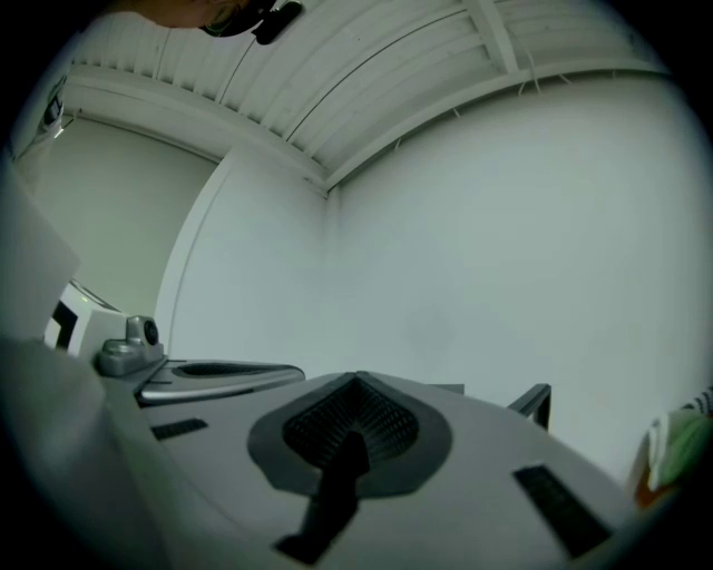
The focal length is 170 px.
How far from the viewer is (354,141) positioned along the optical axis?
49.72 inches

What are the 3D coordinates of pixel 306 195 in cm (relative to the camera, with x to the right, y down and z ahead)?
(-46.1, -81.9, 138.1)

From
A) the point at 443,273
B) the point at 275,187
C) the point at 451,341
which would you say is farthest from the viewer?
the point at 275,187

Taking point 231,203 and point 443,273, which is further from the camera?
point 231,203

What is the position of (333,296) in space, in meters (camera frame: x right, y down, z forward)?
(-0.170, 0.077, 1.172)

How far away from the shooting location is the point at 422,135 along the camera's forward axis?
3.460ft

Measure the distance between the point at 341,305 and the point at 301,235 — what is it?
24.74 inches

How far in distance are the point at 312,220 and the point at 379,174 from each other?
2.272ft

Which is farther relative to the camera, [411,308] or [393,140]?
[393,140]

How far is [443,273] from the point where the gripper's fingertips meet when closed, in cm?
78.2

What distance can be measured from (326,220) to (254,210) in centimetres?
63.3

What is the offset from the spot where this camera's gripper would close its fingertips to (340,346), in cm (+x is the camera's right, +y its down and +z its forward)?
(-10.4, 33.3, 91.8)

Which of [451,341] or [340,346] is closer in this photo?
[451,341]

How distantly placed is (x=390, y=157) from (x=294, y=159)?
84.6 centimetres

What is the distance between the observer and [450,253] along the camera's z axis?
75.5 centimetres

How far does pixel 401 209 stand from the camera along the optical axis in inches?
39.88

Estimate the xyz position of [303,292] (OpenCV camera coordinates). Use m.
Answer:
(-0.376, 0.045, 1.133)

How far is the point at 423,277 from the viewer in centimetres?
81.7

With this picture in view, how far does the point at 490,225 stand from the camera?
65.0cm

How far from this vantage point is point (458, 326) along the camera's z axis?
65.6 cm

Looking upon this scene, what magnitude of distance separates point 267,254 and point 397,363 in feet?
3.275

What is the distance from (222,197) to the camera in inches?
32.39

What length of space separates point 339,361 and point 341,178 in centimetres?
159.4

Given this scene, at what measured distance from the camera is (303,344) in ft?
3.364

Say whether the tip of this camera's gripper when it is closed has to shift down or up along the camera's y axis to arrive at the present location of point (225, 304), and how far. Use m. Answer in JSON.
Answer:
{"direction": "down", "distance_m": 0.046}

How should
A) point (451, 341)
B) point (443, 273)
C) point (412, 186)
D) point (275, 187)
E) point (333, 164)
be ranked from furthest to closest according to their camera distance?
point (333, 164) → point (275, 187) → point (412, 186) → point (443, 273) → point (451, 341)

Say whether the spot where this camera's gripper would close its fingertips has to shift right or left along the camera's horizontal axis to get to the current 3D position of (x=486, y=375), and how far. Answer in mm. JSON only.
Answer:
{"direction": "right", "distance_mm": 521}
